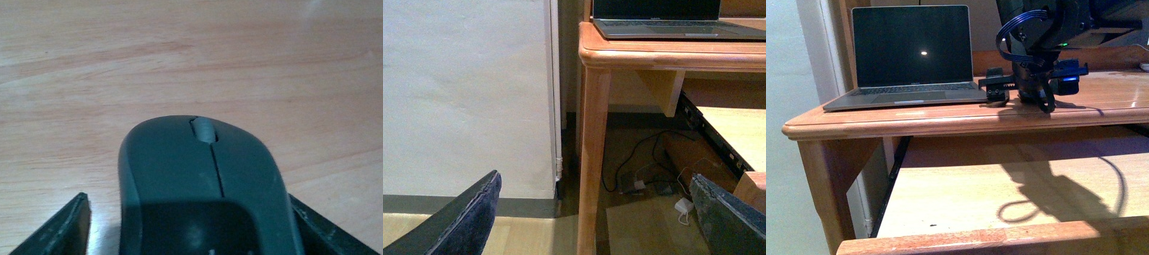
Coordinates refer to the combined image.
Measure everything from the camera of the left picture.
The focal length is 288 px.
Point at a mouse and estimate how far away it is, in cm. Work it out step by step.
Location: (200, 173)
Edge pixels: (121, 212), (292, 212)
Size in the image = 292 - 121 = 171 px
Real size ≈ 5.1 cm
Depth = focal length × real size / size in the image = 288 × 5.1 / 171 = 8.6 cm
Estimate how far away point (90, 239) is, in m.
0.102
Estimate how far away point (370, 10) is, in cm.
21.4
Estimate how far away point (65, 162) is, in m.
0.116
